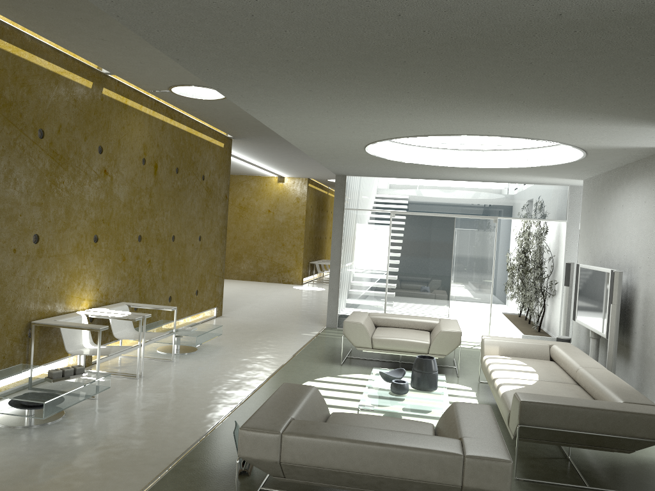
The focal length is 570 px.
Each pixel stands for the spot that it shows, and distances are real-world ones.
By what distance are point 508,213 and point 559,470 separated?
582cm

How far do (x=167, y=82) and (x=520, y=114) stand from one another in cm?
406

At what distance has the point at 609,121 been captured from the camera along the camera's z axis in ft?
14.7

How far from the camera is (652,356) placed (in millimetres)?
5595

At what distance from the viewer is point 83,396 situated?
184 inches

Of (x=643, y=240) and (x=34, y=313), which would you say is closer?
(x=34, y=313)

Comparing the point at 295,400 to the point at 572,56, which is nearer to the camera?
the point at 572,56

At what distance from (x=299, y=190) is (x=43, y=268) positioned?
12156 mm

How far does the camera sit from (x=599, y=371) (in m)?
5.13

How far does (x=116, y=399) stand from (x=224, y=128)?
17.6 feet

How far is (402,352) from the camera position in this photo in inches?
279

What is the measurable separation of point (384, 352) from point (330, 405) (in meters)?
1.76

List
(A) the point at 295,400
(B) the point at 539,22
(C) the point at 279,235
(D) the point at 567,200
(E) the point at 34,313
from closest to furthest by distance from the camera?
(B) the point at 539,22
(A) the point at 295,400
(E) the point at 34,313
(D) the point at 567,200
(C) the point at 279,235

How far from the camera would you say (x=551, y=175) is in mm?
8179

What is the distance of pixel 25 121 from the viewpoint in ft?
17.0

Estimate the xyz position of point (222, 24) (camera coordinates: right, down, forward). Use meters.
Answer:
(-0.53, -1.11, 2.86)

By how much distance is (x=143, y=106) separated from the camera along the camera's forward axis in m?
7.24

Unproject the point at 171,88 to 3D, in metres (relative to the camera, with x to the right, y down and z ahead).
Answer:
(-1.88, -1.88, 6.81)

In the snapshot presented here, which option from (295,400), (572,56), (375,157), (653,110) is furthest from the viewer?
(375,157)

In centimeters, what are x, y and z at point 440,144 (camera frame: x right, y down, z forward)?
(154, -138, 776)

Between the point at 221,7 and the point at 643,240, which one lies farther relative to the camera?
the point at 643,240

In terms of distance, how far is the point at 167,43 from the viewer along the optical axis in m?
3.21

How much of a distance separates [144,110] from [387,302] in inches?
199
